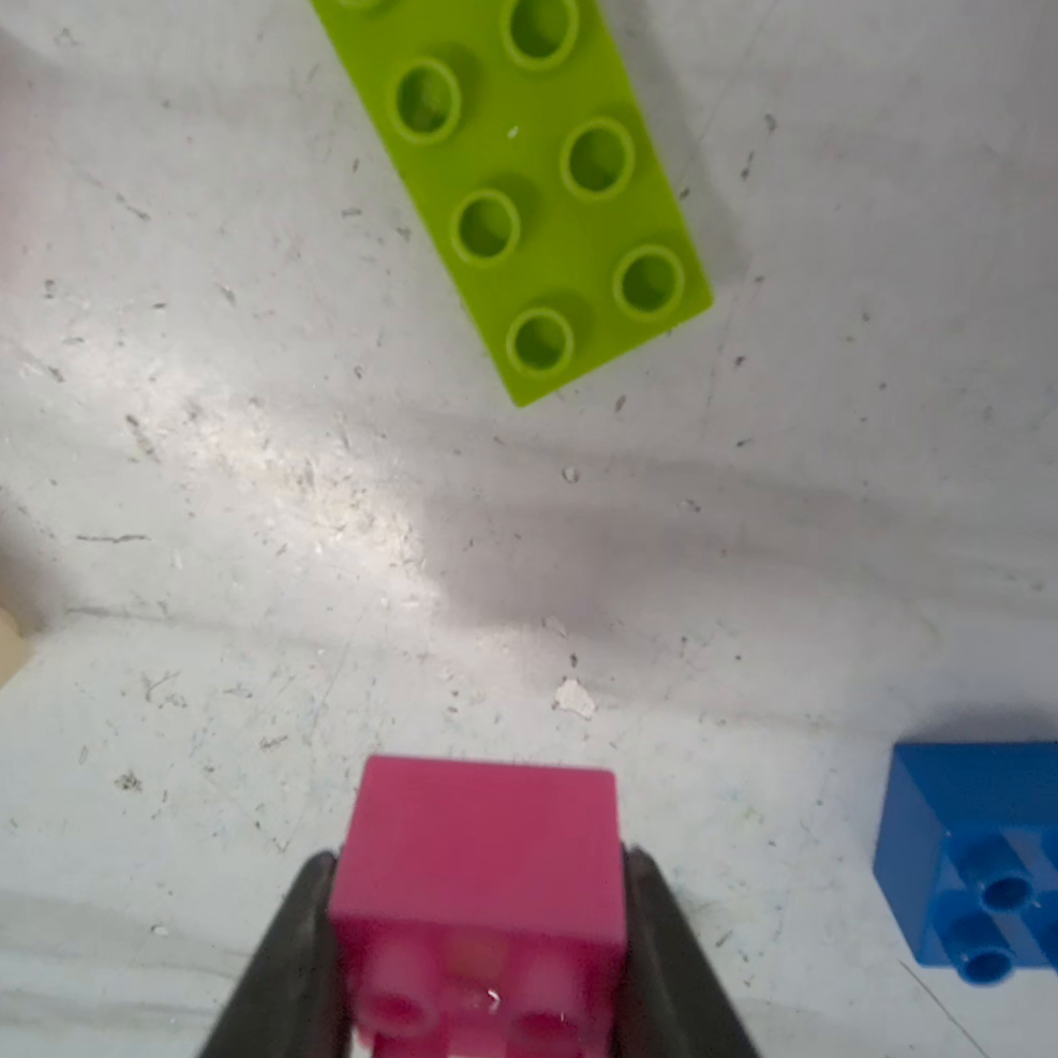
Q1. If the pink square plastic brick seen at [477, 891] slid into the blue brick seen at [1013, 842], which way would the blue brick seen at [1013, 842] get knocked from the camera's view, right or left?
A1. right

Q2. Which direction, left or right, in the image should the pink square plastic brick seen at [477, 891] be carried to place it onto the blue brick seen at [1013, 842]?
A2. right

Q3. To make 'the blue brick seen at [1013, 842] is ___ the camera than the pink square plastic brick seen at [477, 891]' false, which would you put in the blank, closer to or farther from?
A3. closer to

